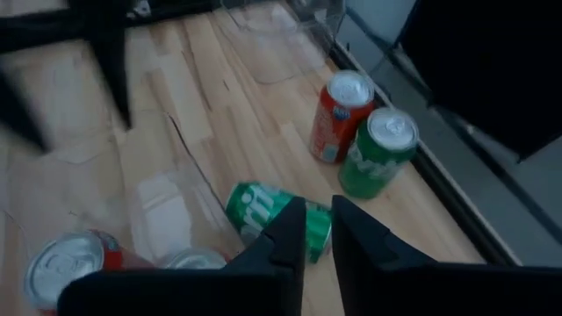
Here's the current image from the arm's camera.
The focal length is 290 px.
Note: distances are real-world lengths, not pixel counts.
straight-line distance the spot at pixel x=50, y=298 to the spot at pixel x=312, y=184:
0.288 m
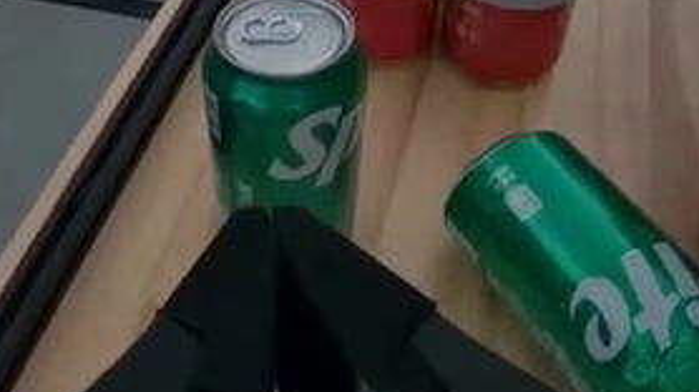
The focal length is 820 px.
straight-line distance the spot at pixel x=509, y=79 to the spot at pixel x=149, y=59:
0.200 m
